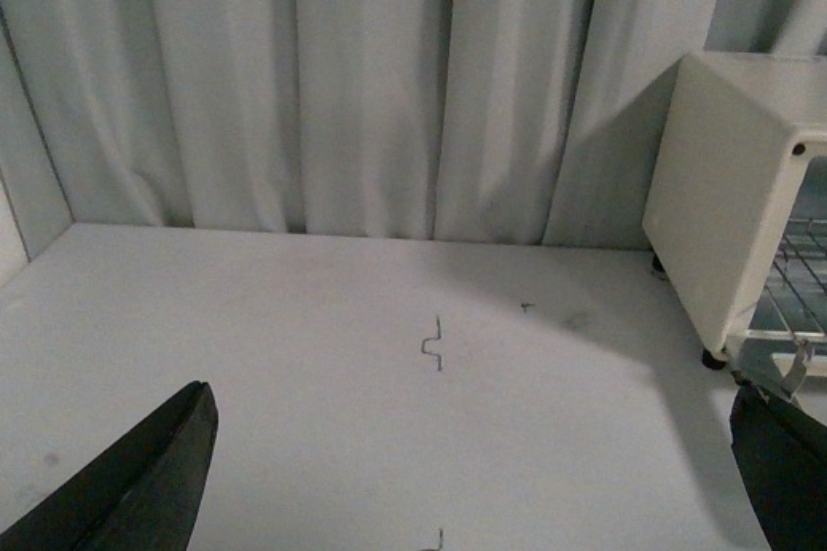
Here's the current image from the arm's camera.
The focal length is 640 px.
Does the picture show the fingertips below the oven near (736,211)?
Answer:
Yes.
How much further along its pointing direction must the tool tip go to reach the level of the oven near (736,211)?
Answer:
32.0 cm ahead.
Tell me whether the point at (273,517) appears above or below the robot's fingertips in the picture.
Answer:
The point at (273,517) appears below the robot's fingertips in the picture.
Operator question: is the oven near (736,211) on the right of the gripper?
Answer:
yes
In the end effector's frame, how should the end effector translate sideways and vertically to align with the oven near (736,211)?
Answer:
You'd move 22.5 cm to the right and 12.6 cm down.
